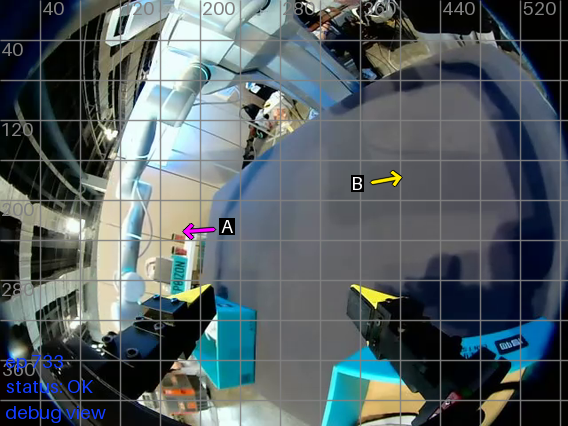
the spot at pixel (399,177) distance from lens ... 0.32 m
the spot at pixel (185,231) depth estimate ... 2.05 m
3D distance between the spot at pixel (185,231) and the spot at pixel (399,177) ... 2.25 m
